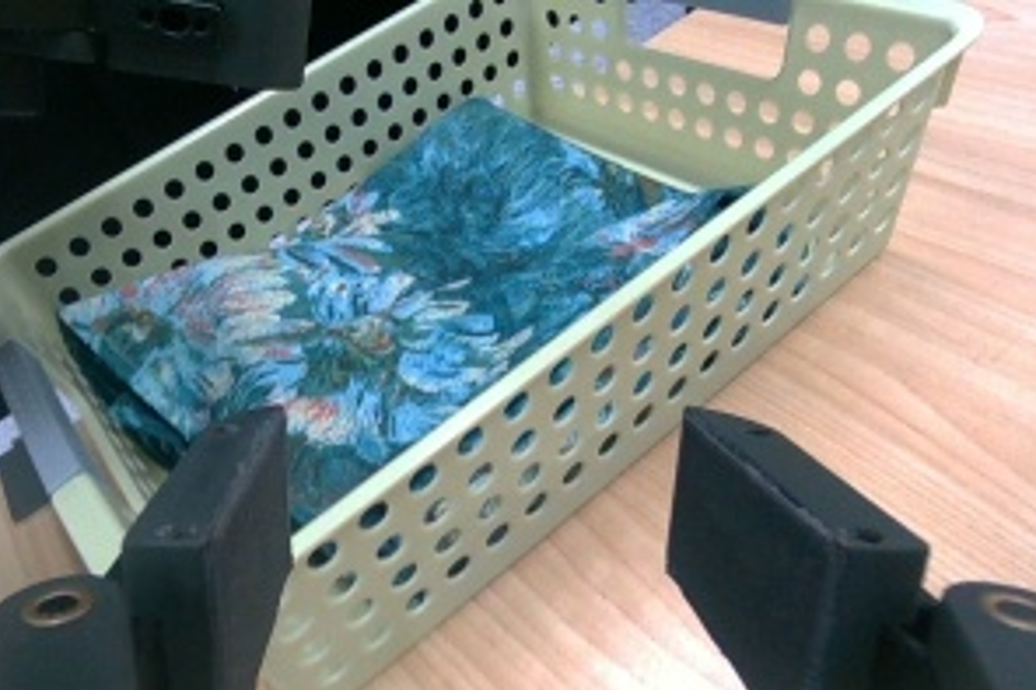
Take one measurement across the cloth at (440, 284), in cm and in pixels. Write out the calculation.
Real span ≈ 21.4 cm
Edge pixels: (152, 433), (644, 179)
Span in pixels = √((644 − 152)² + (433 − 179)²) = 554 px
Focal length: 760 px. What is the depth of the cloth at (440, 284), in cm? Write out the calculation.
Depth = focal length × real span / span in pixels = 760 × 21.4 / 554 = 29.4 cm
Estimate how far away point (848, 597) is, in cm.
7.1
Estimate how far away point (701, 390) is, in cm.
24.9
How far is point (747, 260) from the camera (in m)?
0.223
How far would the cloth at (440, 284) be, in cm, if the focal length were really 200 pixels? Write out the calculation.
Depth = focal length × real span / span in pixels = 200 × 21.4 / 554 = 7.7 cm
